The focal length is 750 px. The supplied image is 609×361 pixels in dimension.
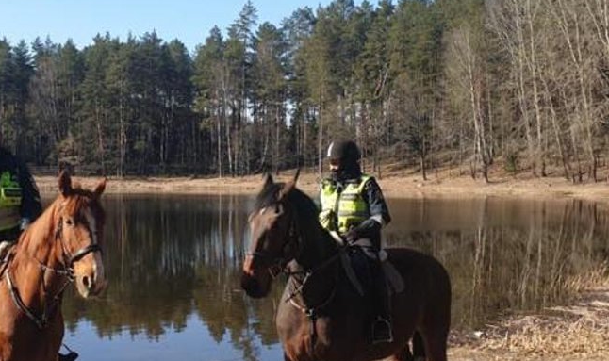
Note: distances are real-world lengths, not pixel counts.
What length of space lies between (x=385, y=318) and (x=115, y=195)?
2244 inches

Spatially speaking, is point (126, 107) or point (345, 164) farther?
point (126, 107)

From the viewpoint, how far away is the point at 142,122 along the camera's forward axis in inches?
2995

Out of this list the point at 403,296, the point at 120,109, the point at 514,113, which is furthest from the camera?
the point at 120,109

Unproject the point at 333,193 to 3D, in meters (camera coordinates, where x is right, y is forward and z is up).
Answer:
(0.28, 7.49, -0.13)

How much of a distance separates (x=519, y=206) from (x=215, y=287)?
2709 centimetres

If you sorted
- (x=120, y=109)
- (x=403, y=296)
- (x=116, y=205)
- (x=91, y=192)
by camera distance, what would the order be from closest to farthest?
1. (x=91, y=192)
2. (x=403, y=296)
3. (x=116, y=205)
4. (x=120, y=109)

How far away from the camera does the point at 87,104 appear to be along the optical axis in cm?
7489

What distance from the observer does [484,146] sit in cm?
5917

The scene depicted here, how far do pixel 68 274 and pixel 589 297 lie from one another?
14.8 m

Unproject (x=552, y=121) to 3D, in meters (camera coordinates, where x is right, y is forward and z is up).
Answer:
(17.22, 54.32, 4.17)

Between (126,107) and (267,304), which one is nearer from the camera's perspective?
(267,304)

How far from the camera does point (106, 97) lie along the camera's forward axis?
245 ft

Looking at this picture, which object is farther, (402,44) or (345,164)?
(402,44)

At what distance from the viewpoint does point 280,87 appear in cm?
7589

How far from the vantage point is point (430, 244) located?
2775 centimetres

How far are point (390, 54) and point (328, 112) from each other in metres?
7.77

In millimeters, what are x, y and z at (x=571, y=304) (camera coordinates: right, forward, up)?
(5768, 16999, -2704)

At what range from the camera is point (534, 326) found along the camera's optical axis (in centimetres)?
1437

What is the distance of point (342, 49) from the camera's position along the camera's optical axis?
73380 millimetres

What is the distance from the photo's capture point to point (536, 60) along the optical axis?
5694 centimetres

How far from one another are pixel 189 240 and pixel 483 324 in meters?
17.6

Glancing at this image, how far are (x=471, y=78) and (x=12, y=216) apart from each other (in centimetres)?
5585
